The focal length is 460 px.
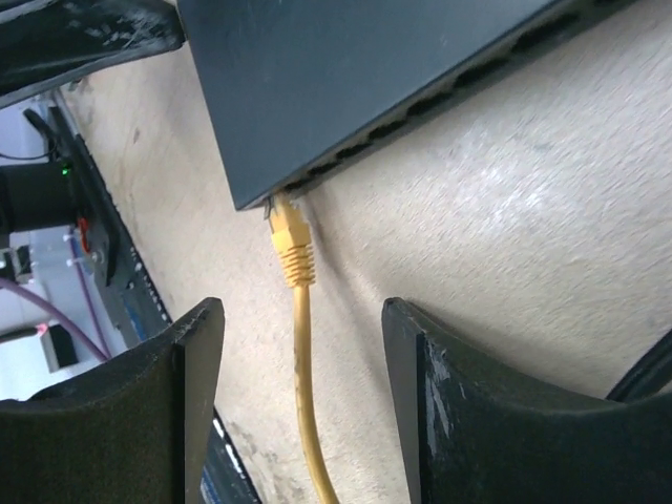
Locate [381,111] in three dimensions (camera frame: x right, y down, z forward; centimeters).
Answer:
(1.1, -3.3, 10.9)

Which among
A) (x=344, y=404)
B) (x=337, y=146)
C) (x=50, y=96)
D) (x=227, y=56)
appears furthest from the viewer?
(x=50, y=96)

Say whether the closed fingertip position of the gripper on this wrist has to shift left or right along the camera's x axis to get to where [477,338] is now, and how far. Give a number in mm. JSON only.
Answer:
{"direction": "right", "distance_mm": 51}

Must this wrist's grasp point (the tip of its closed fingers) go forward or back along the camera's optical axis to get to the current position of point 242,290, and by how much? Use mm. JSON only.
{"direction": "forward", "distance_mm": 87}

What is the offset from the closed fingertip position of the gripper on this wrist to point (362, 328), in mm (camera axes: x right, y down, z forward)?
(21, 0, 21)

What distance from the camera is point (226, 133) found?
164mm

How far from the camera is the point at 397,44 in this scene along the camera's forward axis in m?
0.10

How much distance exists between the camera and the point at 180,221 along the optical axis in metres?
0.28

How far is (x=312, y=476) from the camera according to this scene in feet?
0.49

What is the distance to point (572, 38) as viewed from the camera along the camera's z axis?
9.9cm

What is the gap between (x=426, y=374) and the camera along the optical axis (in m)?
0.10

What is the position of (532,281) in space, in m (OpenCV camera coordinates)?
(0.049, 0.007, 0.116)

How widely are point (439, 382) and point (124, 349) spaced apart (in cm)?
42.1

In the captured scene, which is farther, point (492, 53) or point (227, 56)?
point (227, 56)

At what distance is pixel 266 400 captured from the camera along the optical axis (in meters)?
0.24

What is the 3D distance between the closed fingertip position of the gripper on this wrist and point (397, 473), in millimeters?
68

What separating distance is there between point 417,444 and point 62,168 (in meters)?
0.43

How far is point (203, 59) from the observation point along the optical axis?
0.544 feet

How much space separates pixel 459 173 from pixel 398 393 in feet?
0.21

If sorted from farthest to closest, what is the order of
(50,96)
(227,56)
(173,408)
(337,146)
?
1. (50,96)
2. (227,56)
3. (337,146)
4. (173,408)

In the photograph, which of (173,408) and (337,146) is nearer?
(173,408)

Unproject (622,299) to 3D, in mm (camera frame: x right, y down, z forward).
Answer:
(62, 10, 102)

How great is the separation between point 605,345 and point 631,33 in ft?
0.21

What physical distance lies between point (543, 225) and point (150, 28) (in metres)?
0.13

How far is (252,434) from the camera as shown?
261mm

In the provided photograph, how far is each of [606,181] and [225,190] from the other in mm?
170

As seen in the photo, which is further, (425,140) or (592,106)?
(425,140)
